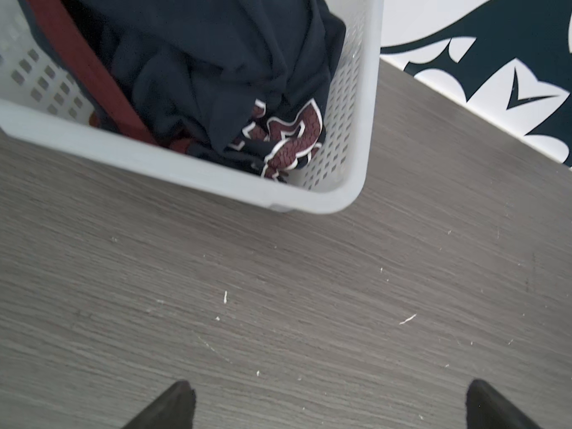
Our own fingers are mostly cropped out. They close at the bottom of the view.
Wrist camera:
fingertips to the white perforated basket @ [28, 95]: 27.9 centimetres
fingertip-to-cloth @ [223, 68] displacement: Left: 7.2 centimetres; up: 10.1 centimetres; forward: 18.0 centimetres
